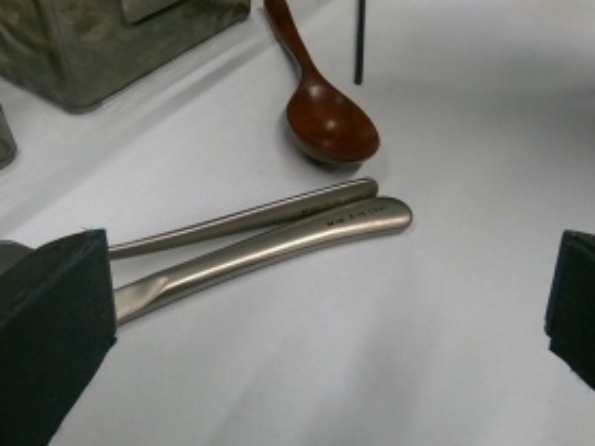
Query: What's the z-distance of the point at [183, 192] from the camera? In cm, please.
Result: 19.4 centimetres
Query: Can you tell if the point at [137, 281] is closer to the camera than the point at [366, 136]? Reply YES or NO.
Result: YES
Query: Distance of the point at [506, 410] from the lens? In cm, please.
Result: 14.8 centimetres
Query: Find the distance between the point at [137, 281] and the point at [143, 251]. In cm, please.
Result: 1.4 centimetres
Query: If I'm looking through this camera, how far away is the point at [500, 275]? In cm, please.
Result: 18.6 centimetres
